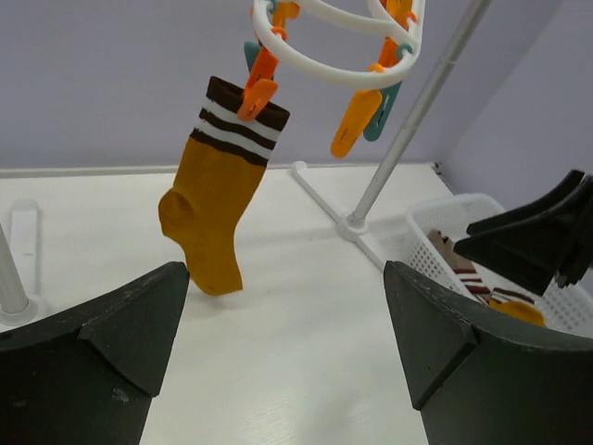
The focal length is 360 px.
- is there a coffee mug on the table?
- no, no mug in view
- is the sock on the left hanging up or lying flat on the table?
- hanging from a clip
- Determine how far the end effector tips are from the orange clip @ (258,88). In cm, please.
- 16.3 cm
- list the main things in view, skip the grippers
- sock, hanging rack with clips, white basket, white table
